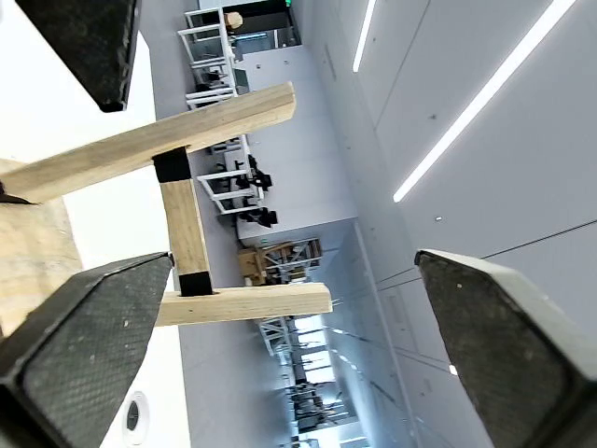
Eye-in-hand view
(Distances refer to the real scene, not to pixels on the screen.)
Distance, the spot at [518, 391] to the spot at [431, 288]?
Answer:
3.6 centimetres
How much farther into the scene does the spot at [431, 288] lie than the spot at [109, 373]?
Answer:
2.3 centimetres
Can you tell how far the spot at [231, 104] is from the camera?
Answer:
19.4 centimetres
